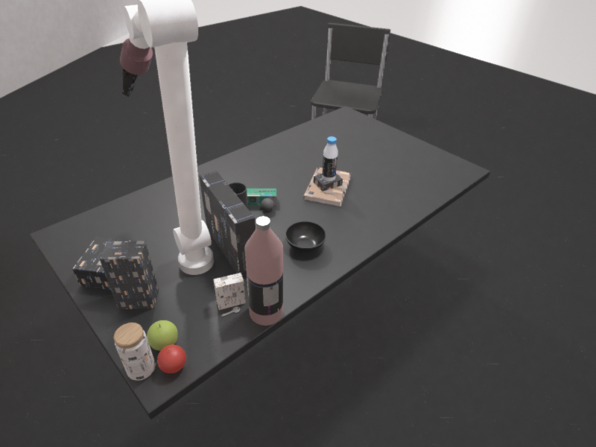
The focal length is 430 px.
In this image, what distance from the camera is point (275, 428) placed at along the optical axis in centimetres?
166.0

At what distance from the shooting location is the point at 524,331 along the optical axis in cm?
203.9

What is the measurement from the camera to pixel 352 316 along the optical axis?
208.3 centimetres

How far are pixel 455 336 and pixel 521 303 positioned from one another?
441 millimetres

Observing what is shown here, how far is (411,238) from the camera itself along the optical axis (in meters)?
2.533

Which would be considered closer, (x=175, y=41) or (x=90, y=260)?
(x=175, y=41)

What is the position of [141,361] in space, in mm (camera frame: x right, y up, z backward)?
(-342, -301, -941)

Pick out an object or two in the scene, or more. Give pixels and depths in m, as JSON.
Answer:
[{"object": "jar", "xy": [134, 351], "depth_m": 0.910}, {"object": "box", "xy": [229, 290], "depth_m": 1.110}, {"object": "bottle", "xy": [330, 160], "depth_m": 1.483}]

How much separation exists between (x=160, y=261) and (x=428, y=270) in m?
1.535

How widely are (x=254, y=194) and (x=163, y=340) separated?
2.037 ft

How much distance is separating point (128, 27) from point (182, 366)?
0.857 metres

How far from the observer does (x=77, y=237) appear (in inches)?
53.04

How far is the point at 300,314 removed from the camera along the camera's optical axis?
208.2 cm

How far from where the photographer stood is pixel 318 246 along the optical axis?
1280 mm

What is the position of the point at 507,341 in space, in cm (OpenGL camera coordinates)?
(96.7, -54.5, -199.2)

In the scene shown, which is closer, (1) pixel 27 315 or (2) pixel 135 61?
(2) pixel 135 61

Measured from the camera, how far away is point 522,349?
6.430ft

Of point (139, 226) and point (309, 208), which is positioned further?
point (309, 208)
